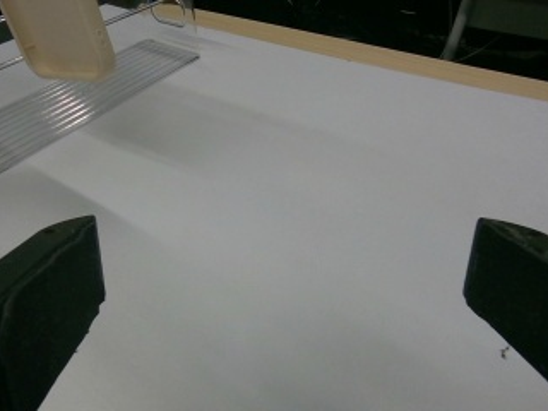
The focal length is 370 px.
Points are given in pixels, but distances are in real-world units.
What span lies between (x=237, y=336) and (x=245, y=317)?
11 mm

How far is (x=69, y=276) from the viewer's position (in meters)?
0.071

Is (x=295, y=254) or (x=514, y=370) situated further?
(x=295, y=254)

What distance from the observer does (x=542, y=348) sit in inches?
2.99

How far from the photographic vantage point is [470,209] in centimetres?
25.0

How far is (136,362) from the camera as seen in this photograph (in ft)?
0.588

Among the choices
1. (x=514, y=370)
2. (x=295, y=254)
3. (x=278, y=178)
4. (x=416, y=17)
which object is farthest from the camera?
(x=416, y=17)

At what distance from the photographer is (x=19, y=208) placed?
0.252 m

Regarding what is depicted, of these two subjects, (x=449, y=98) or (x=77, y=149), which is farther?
(x=449, y=98)

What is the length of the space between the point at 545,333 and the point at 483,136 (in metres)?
0.269

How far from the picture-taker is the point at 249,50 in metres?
0.425

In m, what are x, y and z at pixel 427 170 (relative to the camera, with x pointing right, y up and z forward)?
(0.111, 0.026, 0.277)

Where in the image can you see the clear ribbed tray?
(33, 120)

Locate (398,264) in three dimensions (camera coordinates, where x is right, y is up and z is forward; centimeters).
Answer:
(7.1, -3.4, 22.0)

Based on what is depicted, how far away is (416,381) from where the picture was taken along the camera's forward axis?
6.90 inches

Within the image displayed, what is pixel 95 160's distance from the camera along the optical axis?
0.950 feet

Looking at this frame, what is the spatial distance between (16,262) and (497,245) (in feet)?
0.323

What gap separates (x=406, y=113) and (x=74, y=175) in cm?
27.9
